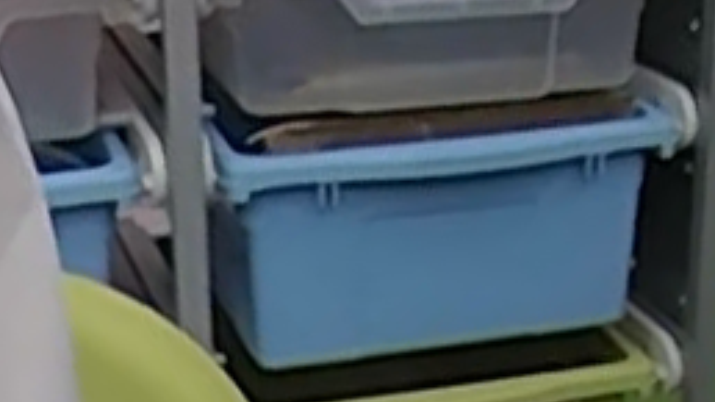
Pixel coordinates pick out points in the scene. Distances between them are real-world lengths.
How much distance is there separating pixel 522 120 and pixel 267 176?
0.542 ft

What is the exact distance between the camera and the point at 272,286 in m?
1.01

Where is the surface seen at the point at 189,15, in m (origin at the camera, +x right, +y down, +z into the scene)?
(-0.094, -0.104, 0.931)

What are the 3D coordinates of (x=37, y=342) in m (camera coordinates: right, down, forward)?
(-0.055, 0.025, 0.288)

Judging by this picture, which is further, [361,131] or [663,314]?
[663,314]

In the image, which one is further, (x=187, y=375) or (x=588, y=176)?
(x=588, y=176)

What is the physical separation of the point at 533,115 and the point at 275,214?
17.2cm

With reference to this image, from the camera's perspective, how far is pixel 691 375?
1.12 meters

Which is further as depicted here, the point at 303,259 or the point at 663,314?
the point at 663,314

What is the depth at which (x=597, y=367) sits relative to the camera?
1135 mm

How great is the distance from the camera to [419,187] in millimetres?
1026

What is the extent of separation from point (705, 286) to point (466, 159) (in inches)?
7.75

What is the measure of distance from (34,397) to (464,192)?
751mm

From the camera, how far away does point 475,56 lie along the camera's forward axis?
3.324 feet

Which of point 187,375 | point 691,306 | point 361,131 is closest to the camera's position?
point 187,375

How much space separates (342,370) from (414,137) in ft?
0.54

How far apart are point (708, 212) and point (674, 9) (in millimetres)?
140

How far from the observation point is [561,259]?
3.557 ft

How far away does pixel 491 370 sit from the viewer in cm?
113.6

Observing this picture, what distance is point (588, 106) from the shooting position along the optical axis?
3.381 feet

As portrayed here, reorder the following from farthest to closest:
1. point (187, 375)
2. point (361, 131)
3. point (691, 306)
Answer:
point (691, 306)
point (361, 131)
point (187, 375)

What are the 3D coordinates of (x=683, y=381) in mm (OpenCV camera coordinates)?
(221, 122, 1129)

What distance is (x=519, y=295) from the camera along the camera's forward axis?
3.588ft
